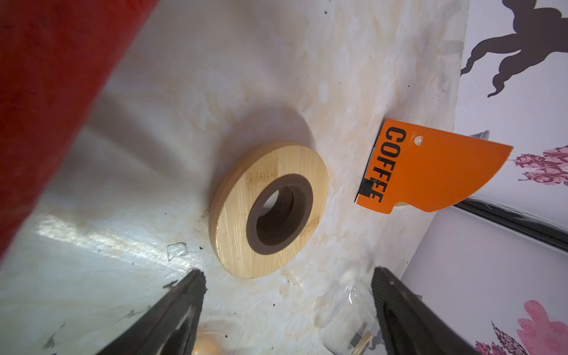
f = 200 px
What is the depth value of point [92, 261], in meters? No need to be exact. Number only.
0.10
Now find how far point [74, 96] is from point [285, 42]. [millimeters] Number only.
111
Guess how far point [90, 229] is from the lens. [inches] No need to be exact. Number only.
4
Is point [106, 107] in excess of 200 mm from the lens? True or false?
false
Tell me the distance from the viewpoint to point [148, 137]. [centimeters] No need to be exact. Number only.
10
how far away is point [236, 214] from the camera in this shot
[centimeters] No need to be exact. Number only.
12
